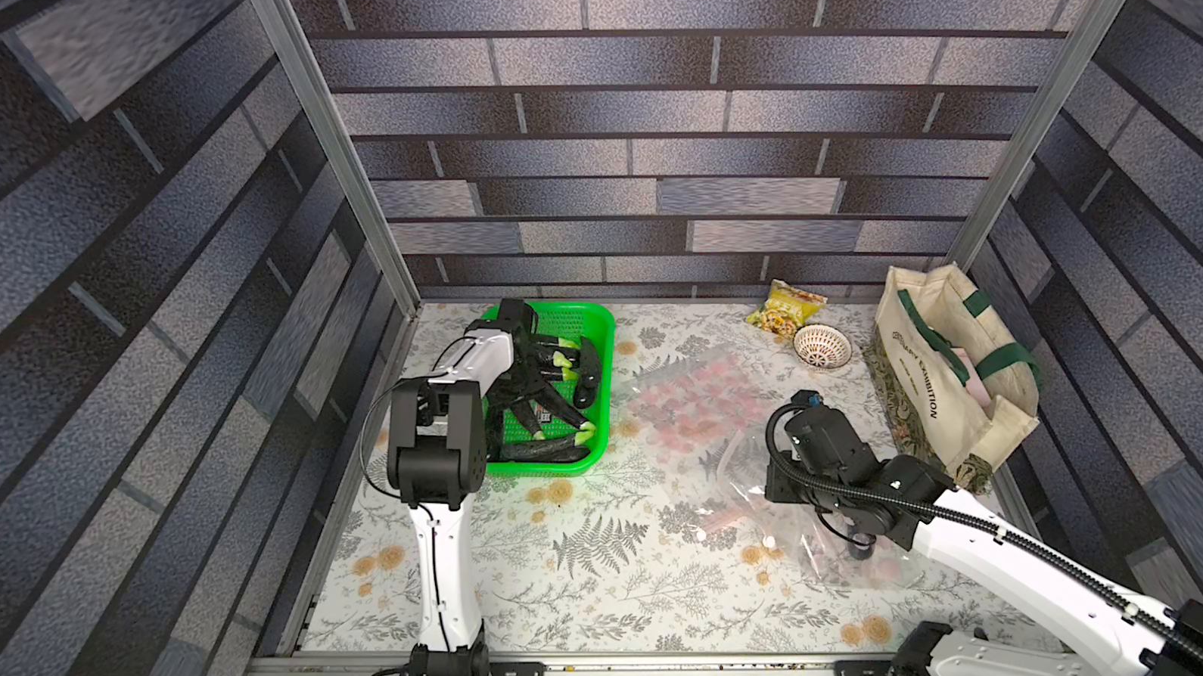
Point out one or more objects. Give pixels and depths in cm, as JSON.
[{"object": "small patterned bowl", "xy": [820, 344], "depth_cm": 113.3}, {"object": "yellow snack packet", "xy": [786, 308], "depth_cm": 116.2}, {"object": "beige tote bag green handles", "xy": [973, 386], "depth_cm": 91.1}]
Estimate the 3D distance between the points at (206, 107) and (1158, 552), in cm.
135.6
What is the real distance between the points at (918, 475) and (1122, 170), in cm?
59.7
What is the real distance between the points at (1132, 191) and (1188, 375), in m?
0.262
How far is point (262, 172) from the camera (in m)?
0.789
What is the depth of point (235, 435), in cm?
74.3
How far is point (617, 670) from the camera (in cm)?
78.6
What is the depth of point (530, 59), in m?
0.874
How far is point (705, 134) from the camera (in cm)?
97.7
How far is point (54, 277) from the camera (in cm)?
50.4
